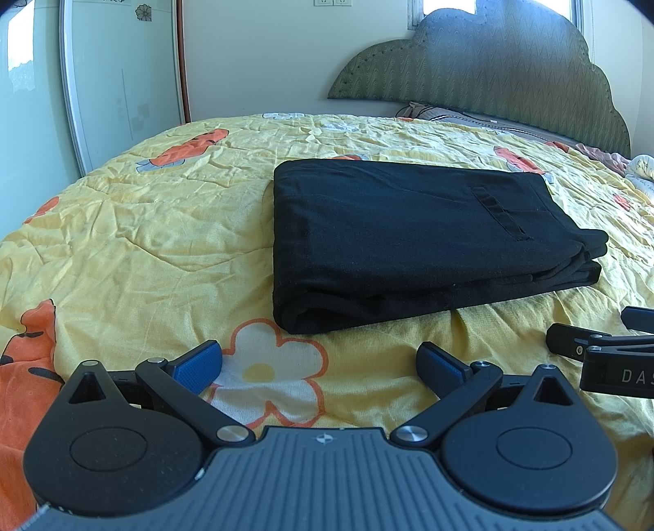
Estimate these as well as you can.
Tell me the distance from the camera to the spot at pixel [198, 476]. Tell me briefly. Estimated at 1.8 inches.
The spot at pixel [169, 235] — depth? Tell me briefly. Roughly 9.2 inches from the viewpoint.
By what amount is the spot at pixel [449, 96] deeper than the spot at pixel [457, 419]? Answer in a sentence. I'd say 45.8 inches.
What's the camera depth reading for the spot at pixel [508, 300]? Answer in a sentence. I'd say 6.8 inches.
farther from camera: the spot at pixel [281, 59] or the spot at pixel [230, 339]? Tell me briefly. The spot at pixel [281, 59].
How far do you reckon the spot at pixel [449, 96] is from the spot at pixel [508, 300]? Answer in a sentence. It's about 57.9 inches.
